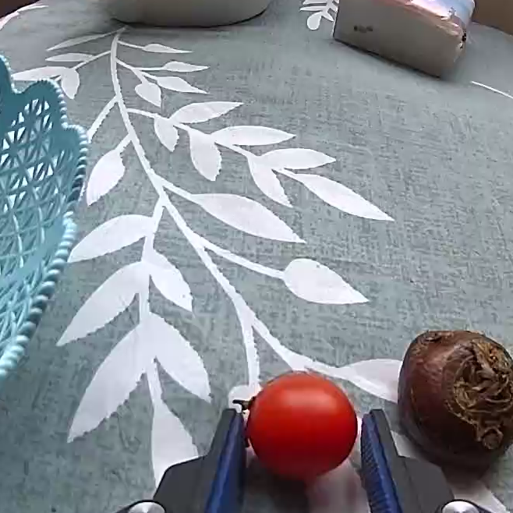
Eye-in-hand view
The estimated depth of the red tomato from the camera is 11 centimetres.
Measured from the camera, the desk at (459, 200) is 21 centimetres away.
